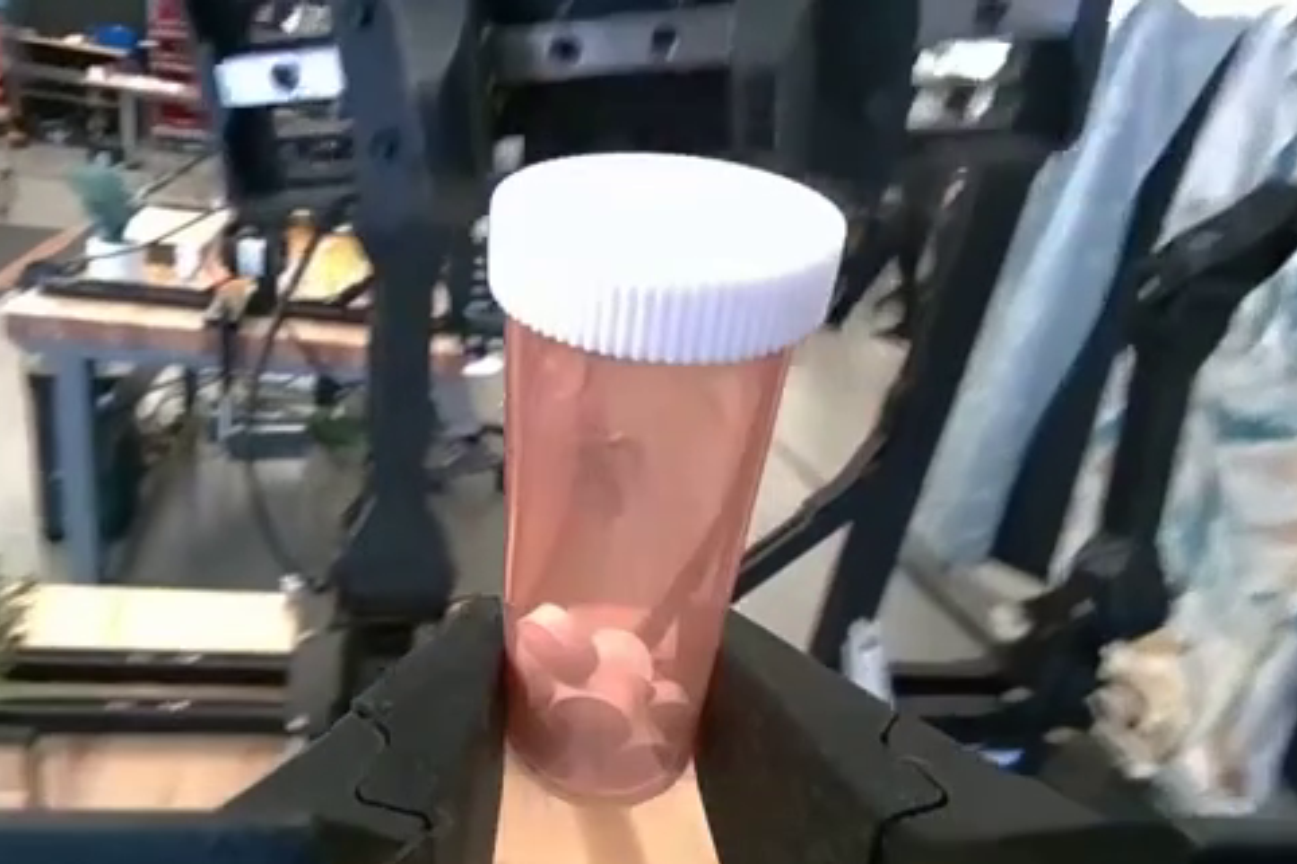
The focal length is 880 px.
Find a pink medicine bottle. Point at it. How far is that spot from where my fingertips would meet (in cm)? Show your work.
Where the fingertips would meet: at (611, 644), depth ≈ 11.0 cm
Pink medicine bottle: at (665, 254), depth ≈ 6.6 cm
Forward = object depth − fingertip depth = 6.6 − 11.0 = -4.4 cm
Right of the fingertips ≈ 0.0 cm
Down from the fingertips ≈ -3.7 cm
Total distance = √(forward² + right² + down²) = √((-4.4)² + 0.0² + (-3.7)²) = 5.7 cm
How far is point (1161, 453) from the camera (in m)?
0.698
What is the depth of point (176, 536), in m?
2.230
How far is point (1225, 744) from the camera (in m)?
2.241
